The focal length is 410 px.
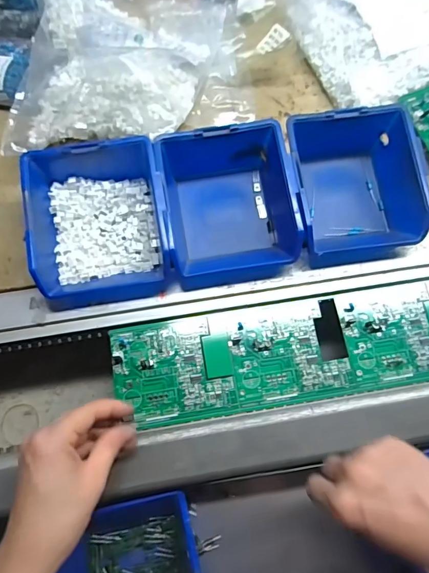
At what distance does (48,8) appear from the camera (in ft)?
1.424

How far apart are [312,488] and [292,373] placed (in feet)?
0.352

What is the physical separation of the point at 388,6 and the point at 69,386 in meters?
0.543

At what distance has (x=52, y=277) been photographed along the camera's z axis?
0.384 m

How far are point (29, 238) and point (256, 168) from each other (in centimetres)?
22.9

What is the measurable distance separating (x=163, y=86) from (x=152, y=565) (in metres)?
0.457

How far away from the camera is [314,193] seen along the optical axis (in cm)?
42.7

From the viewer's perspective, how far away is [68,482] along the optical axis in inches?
10.67

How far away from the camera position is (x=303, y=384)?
37.2cm

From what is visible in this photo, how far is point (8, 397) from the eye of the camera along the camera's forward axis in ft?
1.558

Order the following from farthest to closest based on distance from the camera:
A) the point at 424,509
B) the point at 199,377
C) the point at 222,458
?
1. the point at 199,377
2. the point at 222,458
3. the point at 424,509

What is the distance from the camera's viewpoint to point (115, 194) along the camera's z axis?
41.8 centimetres

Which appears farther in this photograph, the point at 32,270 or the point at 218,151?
the point at 218,151

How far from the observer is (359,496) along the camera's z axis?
25.7 cm

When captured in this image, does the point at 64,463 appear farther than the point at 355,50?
No

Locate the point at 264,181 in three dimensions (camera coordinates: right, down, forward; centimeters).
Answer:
(5.2, -10.7, 42.5)

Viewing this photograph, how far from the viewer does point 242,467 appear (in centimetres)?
33.8

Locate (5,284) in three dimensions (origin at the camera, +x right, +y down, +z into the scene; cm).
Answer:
(-20.9, -0.2, 41.3)

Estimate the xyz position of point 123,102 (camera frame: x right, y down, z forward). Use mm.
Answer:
(-92, -187, 429)

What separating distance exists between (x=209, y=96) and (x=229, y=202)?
0.395ft

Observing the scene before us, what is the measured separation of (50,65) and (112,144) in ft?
0.433

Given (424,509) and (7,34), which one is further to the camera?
(7,34)

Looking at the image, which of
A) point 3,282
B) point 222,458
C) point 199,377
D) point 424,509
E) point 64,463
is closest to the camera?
point 424,509
